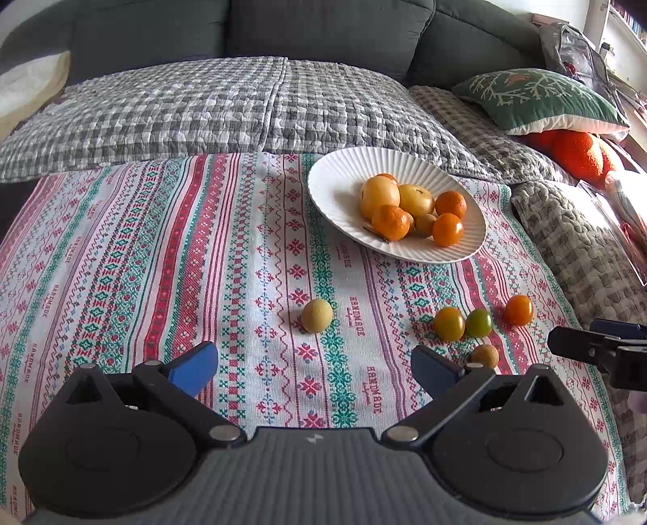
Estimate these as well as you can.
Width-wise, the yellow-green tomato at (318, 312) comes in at 3 cm.
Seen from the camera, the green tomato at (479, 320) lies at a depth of 25 cm.
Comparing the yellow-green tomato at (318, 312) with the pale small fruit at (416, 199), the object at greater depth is the pale small fruit.
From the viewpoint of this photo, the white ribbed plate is 34 cm away.
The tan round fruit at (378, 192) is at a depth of 30 cm.
